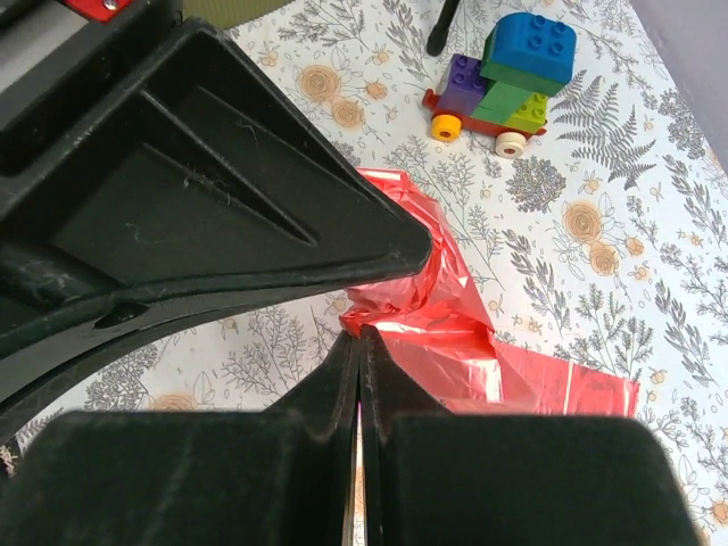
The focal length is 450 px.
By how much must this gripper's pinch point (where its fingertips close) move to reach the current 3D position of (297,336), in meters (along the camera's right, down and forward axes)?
(-0.055, 0.030, 0.231)

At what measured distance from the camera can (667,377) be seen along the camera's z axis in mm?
417

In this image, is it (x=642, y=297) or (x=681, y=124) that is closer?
(x=642, y=297)

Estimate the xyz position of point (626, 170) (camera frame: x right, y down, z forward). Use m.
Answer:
(0.267, -0.110, 0.452)

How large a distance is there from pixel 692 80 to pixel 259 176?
562 millimetres

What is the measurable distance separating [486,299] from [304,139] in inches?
12.82

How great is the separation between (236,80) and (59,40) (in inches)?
1.40

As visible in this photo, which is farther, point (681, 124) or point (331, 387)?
point (681, 124)

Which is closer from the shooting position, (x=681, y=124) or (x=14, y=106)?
(x=14, y=106)

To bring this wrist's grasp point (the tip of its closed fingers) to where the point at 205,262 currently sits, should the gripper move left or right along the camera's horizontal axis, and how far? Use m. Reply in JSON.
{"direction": "left", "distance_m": 0.033}

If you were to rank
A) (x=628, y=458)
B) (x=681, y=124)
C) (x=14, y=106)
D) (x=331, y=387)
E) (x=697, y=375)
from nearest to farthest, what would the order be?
(x=628, y=458) → (x=14, y=106) → (x=331, y=387) → (x=697, y=375) → (x=681, y=124)

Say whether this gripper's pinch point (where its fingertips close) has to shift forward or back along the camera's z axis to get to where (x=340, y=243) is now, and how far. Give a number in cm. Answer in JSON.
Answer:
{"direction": "back", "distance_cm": 3.7}

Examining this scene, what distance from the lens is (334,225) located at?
0.371ft

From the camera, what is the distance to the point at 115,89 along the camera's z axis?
86mm

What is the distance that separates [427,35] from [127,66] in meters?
0.430

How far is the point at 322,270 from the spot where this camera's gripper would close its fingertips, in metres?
0.048

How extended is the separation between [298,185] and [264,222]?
1.4 centimetres

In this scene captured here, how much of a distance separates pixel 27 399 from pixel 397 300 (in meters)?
0.109

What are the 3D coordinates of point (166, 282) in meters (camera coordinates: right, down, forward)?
(-0.039, 0.001, 0.088)

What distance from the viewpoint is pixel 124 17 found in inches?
3.27

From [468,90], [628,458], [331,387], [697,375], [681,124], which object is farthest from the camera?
[681,124]

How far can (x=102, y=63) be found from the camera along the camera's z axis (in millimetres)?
82

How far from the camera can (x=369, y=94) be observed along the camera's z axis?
1.411 ft

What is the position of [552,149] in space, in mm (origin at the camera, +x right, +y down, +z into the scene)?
(188, -129, 446)

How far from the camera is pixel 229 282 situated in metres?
0.095

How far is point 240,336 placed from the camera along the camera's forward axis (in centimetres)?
37.4

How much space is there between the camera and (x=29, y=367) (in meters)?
0.079
